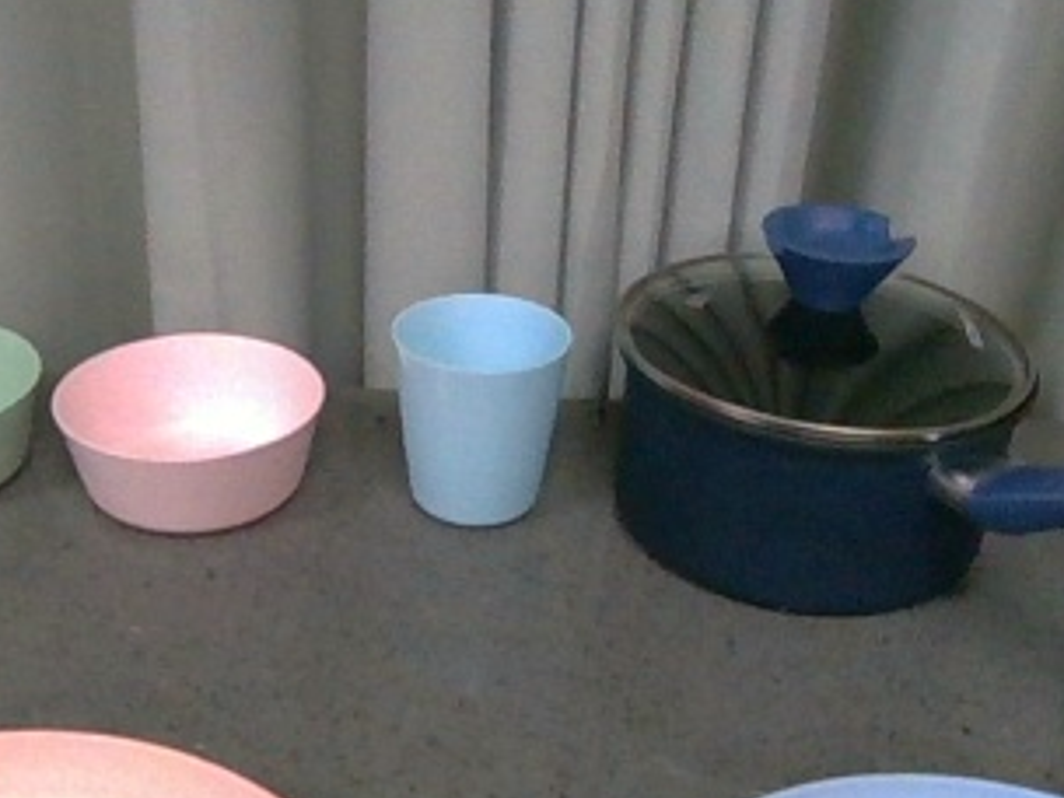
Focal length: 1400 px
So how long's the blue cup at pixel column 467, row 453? about 10 cm
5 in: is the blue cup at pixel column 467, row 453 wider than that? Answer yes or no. no
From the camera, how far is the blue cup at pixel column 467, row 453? about 58 cm
